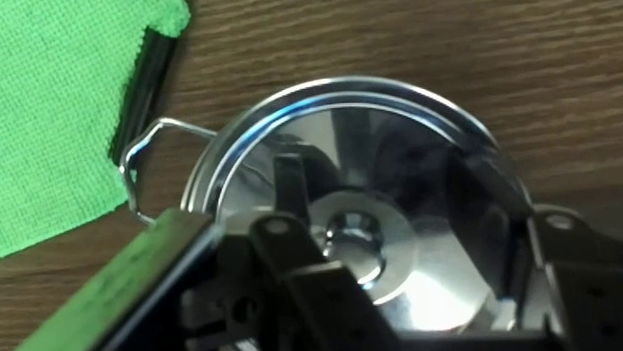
1. Compute the depth of the silver lid at (369, 196) in camera coordinates.
(A) 18.8 centimetres (B) 27.8 centimetres
A
2. Need to know if point (572, 246) is further from the camera than point (415, 52).
(A) Yes (B) No
B
3. 10 centimetres — is the single knob at (355, 243) closer than that to the camera?
(A) No (B) Yes
A
